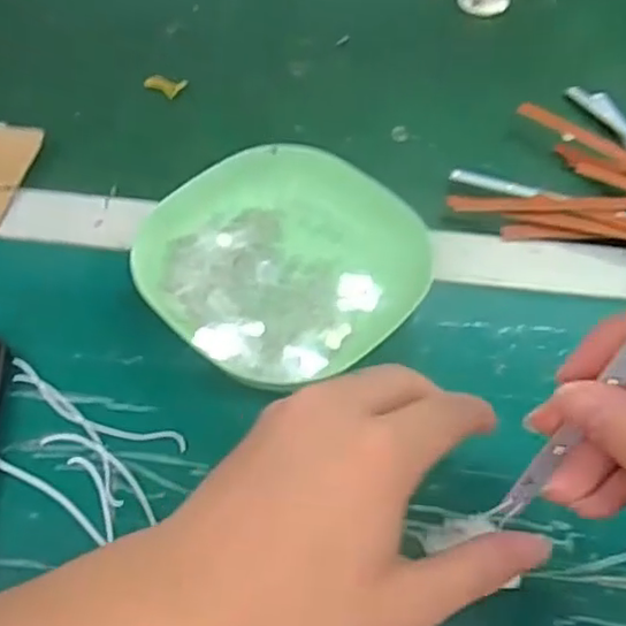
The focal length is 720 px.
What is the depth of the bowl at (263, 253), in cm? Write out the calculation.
Endpoints: (196, 175), (373, 350)
Actual size ~ 13.7 cm
Size in the image = sqrt((373 - 196)**2 + (350 - 175)**2) = 249 px
Depth = focal length * actual size / size in the image = 720 * 13.7 / 249 = 39.6 cm
